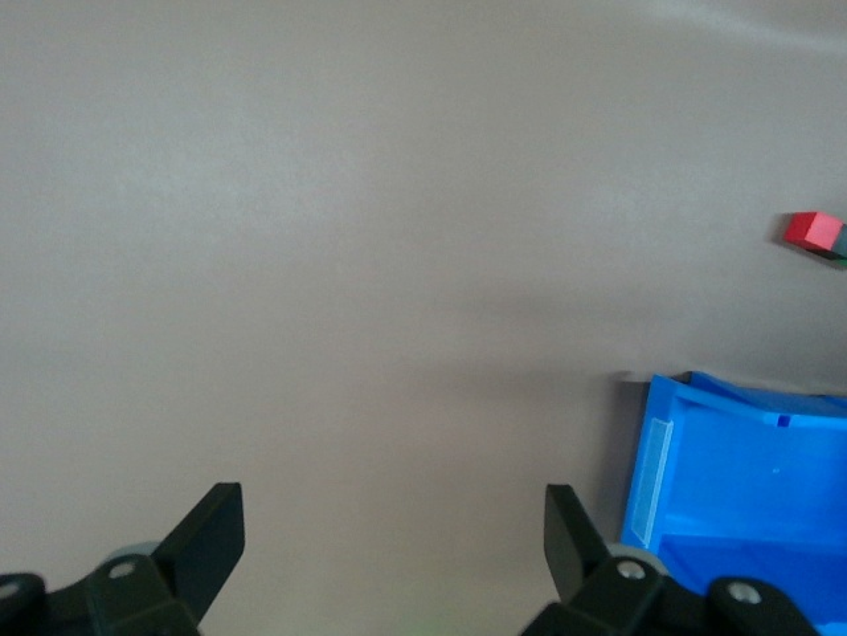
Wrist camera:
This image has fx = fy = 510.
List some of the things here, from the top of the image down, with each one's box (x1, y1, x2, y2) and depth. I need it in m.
red block: [783, 211, 844, 250]; 0.582 m
blue plastic bin: [622, 374, 847, 636]; 0.666 m

